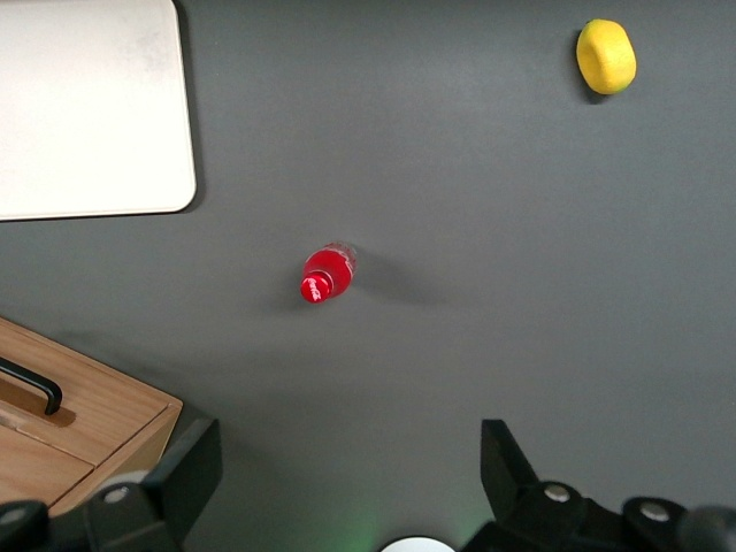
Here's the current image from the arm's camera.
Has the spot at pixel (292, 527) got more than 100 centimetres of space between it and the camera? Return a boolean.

False

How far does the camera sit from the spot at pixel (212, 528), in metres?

0.667 metres from the camera.

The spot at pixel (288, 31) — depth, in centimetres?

Around 54.5 centimetres.

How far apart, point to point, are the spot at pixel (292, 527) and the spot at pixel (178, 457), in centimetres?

I'd say 64.2 centimetres.

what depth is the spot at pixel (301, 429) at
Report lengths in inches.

Somewhere near 25.0 inches.

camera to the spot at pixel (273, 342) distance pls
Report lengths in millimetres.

613 millimetres or so.

